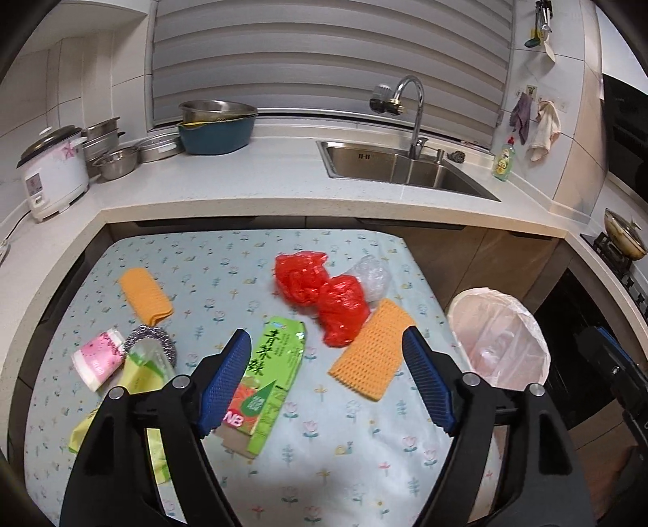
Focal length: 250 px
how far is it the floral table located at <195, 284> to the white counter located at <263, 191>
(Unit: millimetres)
233 millimetres
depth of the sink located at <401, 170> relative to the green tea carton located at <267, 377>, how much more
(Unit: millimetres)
694 millimetres
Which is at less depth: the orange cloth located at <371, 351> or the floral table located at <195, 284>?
the orange cloth
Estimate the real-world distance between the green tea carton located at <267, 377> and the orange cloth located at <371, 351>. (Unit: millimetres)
125 millimetres
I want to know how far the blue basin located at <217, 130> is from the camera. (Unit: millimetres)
617 millimetres
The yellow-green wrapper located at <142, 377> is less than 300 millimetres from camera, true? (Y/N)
Y
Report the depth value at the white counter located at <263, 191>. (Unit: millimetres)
483 millimetres
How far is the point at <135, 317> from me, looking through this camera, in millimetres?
296 millimetres
